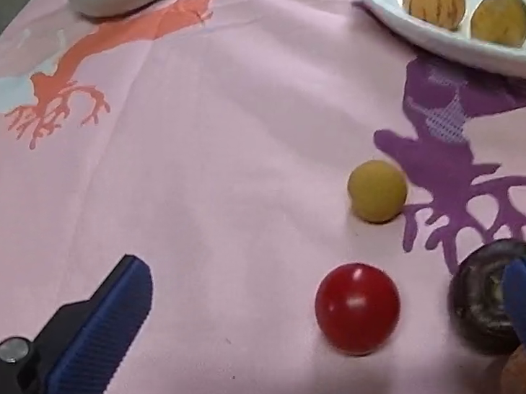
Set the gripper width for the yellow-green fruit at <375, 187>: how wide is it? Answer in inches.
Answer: My estimate is 1.0 in.
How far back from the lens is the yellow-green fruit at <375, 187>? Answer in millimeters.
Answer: It's about 184 mm away.
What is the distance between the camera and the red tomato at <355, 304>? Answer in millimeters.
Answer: Depth: 139 mm.
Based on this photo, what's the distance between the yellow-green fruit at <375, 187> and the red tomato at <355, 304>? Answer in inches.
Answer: That's roughly 2.3 in.
